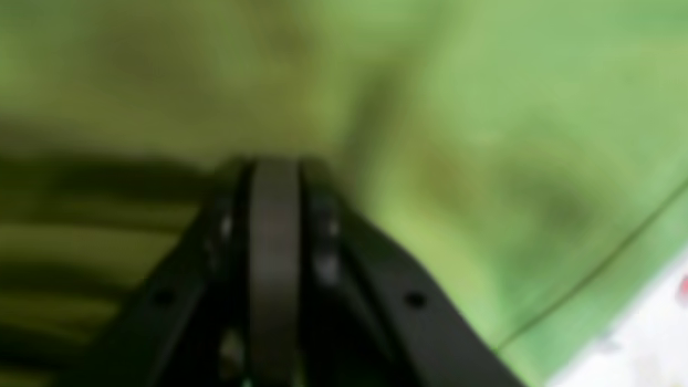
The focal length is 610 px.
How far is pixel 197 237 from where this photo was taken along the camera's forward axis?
0.301 ft

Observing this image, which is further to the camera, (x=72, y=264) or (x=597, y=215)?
(x=597, y=215)

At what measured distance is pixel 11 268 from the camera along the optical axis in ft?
0.364

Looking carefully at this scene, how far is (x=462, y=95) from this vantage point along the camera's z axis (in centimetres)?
13.5

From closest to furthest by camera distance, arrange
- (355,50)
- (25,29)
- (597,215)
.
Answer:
(25,29), (355,50), (597,215)

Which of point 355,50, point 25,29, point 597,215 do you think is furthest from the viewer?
point 597,215

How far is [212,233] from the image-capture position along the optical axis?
0.305 feet

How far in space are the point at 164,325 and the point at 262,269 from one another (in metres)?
0.019

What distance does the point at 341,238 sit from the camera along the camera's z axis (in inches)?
3.67

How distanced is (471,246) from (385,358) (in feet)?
0.237

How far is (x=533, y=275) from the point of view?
15.2 cm

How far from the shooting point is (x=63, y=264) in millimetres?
114

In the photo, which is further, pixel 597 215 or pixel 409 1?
pixel 597 215

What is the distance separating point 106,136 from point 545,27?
0.094 m

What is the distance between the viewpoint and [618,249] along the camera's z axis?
157 mm

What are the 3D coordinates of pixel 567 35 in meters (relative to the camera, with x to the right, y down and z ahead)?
(0.048, -0.033, 0.140)

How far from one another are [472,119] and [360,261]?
0.199 ft

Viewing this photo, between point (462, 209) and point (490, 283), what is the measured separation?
2.1 centimetres

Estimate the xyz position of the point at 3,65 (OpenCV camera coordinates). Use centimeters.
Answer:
(-6.1, -2.3, 10.6)

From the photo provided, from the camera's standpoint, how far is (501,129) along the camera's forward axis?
0.140 metres

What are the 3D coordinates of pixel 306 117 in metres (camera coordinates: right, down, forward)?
(-0.008, -0.015, 0.127)

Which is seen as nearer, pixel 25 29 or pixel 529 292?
pixel 25 29

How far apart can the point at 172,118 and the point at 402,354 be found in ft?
0.228
